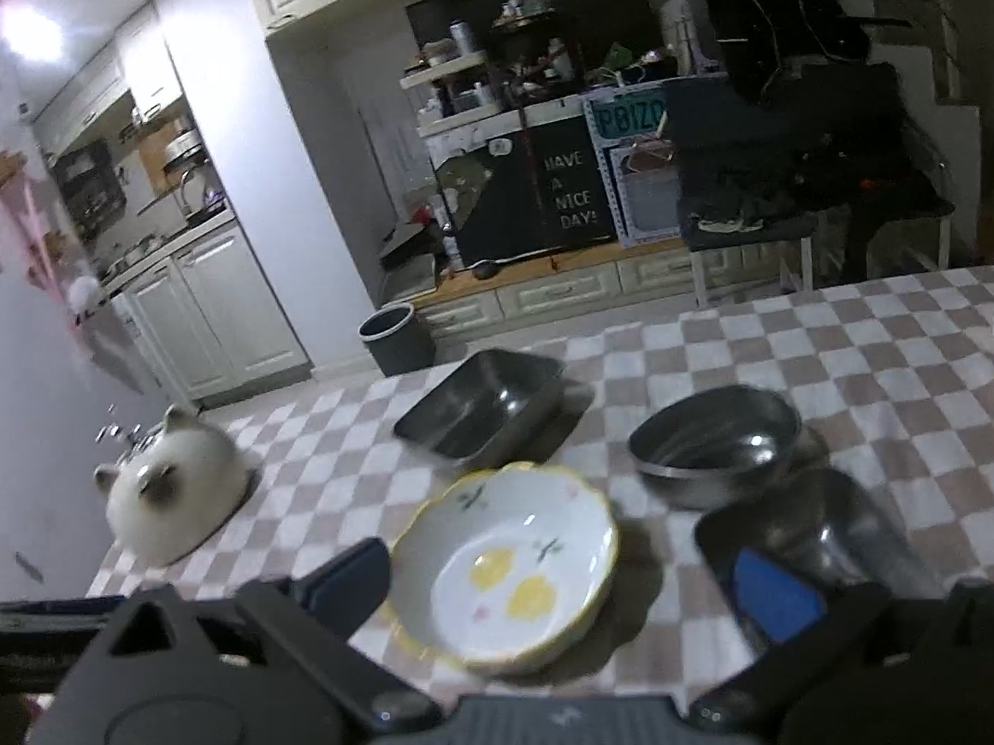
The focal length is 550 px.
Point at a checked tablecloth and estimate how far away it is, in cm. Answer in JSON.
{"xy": [898, 378], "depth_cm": 39.6}
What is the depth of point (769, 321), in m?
0.50
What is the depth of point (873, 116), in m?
1.45
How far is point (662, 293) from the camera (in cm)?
204.5
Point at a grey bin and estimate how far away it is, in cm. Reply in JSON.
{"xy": [395, 341], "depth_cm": 195.9}
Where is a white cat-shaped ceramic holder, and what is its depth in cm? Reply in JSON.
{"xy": [177, 499], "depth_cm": 43.2}
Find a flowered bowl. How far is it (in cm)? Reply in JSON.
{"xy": [508, 570], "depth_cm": 35.2}
